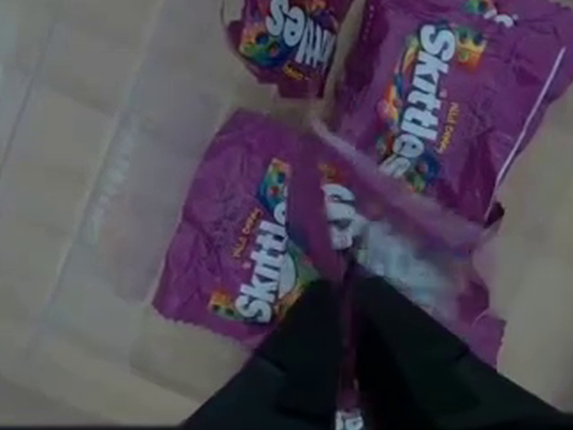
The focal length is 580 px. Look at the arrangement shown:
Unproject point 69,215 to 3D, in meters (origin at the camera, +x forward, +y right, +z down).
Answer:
(0.227, -0.086, 0.000)

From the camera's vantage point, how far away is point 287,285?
217 millimetres

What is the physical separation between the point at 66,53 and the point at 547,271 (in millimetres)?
210

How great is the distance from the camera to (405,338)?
0.256ft

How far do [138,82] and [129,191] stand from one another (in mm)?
43

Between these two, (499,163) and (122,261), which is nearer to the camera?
(499,163)

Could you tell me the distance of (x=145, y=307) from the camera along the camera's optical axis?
0.232m

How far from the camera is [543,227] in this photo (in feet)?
0.766

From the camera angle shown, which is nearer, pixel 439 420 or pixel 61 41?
pixel 439 420

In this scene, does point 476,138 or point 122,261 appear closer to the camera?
point 476,138

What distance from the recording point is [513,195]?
0.231 metres

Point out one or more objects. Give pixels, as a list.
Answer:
- purple packet (402,264)

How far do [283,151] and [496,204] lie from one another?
0.082 metres

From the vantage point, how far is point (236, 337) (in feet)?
0.751

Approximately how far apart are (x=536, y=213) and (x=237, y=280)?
0.402 ft

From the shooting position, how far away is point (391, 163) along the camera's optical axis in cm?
19.9

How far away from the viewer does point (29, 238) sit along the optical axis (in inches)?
8.95

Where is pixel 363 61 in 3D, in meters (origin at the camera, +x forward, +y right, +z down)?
(0.200, 0.027, -0.054)
